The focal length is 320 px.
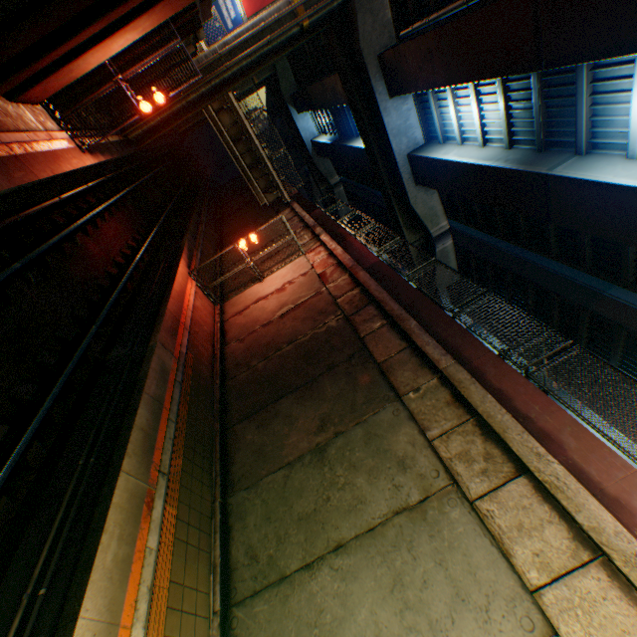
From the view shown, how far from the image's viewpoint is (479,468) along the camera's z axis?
17.8 feet

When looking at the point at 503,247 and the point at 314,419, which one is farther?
the point at 503,247

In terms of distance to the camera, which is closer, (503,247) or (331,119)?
(503,247)

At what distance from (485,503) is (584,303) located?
15.7 meters

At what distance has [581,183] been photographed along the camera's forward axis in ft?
34.9

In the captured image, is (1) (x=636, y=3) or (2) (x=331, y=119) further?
(2) (x=331, y=119)

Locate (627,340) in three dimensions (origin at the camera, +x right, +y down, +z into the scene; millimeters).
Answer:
(14449, 1047, 14891)

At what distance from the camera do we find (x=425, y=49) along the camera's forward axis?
1380 cm

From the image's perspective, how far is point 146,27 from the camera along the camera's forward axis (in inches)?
367

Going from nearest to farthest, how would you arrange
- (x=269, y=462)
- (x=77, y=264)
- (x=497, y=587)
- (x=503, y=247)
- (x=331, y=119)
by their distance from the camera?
(x=497, y=587) → (x=269, y=462) → (x=77, y=264) → (x=503, y=247) → (x=331, y=119)

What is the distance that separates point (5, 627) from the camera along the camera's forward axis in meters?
3.97

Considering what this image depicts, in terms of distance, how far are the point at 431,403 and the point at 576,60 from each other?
406 inches

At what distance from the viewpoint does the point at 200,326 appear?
12.2 metres

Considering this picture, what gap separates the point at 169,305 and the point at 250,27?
15.1m

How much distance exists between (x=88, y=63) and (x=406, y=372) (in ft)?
40.7

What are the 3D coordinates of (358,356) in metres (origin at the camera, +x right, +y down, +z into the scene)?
(1.10, 1.04, 8.66)

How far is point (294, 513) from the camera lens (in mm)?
6379

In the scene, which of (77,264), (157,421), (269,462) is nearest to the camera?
(157,421)

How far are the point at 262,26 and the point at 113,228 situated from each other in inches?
489

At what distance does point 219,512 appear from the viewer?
7.03 metres

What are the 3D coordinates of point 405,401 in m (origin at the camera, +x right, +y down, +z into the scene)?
(1.91, 1.82, 6.99)

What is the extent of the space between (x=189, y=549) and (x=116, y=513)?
170 cm

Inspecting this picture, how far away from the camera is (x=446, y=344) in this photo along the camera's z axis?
25.7 ft
